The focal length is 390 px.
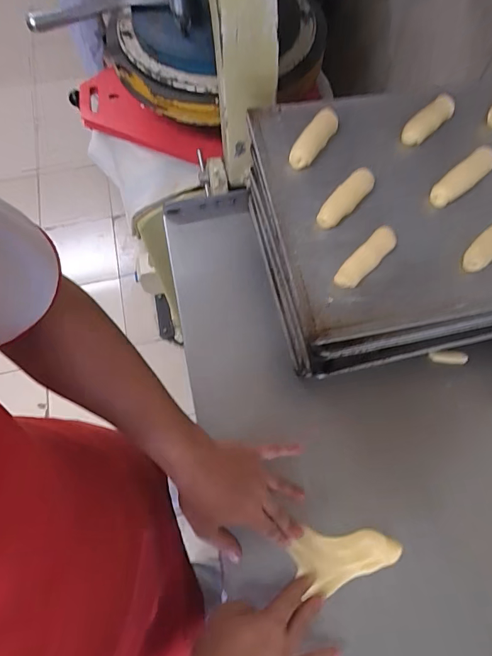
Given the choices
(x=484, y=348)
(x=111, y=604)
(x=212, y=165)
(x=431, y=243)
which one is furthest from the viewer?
(x=212, y=165)

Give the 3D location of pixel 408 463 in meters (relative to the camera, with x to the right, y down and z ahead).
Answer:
(0.279, 0.233, 0.672)

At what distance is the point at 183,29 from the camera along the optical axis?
0.664 metres

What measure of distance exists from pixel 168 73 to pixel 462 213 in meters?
0.530

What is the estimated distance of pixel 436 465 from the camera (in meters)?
0.648

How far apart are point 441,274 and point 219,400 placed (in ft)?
1.814

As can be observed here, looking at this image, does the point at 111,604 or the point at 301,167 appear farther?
the point at 301,167

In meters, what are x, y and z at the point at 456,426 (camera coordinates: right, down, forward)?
(0.346, 0.162, 0.641)

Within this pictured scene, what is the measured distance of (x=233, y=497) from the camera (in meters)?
0.416

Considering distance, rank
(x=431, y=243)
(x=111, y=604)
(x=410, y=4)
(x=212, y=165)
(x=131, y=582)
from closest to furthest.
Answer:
(x=111, y=604) < (x=131, y=582) < (x=431, y=243) < (x=212, y=165) < (x=410, y=4)

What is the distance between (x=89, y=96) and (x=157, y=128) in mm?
224

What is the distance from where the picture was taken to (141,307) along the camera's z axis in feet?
5.549

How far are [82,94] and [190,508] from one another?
0.906 m

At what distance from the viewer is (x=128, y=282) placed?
5.377ft

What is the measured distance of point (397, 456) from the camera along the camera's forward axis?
68.5 cm

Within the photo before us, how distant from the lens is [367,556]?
18.58 inches

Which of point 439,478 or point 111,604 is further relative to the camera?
point 439,478

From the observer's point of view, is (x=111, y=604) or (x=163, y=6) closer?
(x=111, y=604)

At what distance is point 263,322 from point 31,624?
24.60 inches

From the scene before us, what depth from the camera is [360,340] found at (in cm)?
41.5

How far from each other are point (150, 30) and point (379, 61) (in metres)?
0.647

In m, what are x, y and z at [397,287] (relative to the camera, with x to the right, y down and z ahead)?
(0.170, -0.045, 0.436)

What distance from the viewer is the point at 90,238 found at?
1654 millimetres
